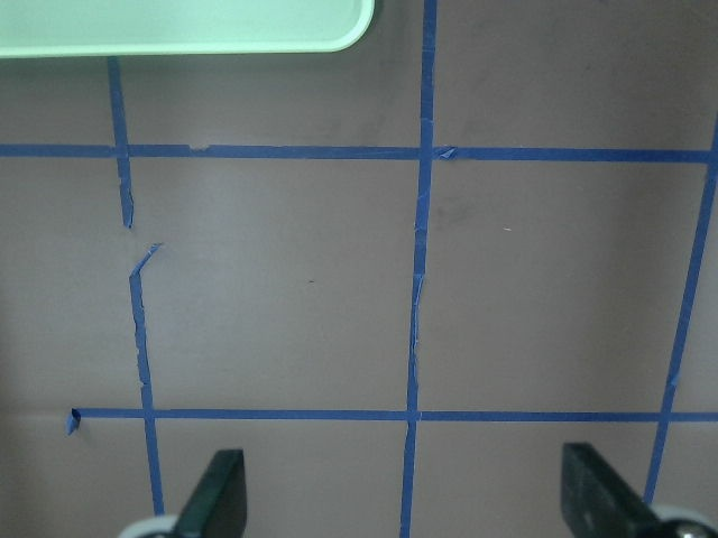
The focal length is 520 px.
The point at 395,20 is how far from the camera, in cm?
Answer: About 39.1 centimeters.
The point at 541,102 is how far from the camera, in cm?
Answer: About 40.8 centimeters.
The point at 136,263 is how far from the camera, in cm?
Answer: About 44.2 centimeters.
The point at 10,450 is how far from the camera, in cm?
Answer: About 49.3 centimeters.
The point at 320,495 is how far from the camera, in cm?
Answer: About 51.0 centimeters.
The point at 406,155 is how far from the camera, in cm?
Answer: About 41.9 centimeters.
